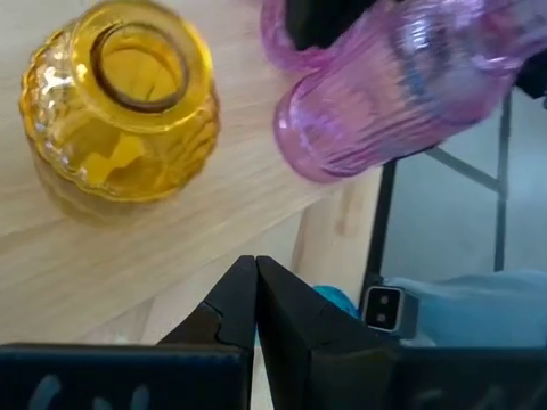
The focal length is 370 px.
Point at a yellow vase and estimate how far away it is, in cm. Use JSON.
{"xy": [120, 104], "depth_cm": 8.9}
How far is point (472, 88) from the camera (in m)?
0.144
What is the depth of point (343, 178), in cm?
21.5
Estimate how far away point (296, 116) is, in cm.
20.8
